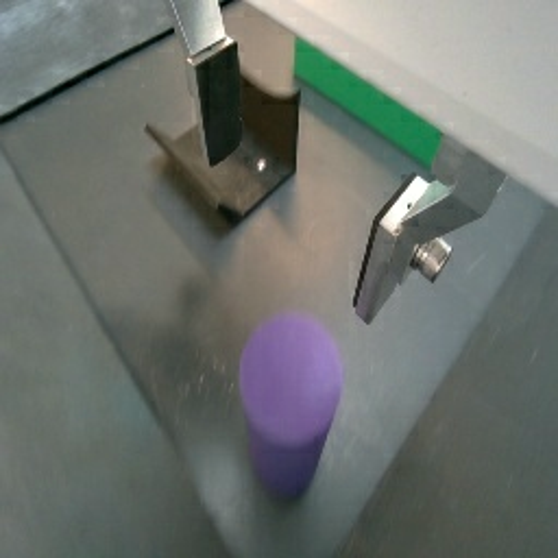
depth check: the point at (x=234, y=199) vs the point at (x=99, y=421), which is farther
Answer:
the point at (x=234, y=199)
how far apart the point at (x=151, y=498) and the point at (x=262, y=356)
Answer:
10 cm
Looking at this photo, what's the depth of the point at (x=471, y=393)?
Answer:
23 cm
What's the distance to the point at (x=151, y=498) from the camera position?
Answer:
20 cm
Could you estimate how far the point at (x=188, y=208) is from the camera?
Answer:
35 cm
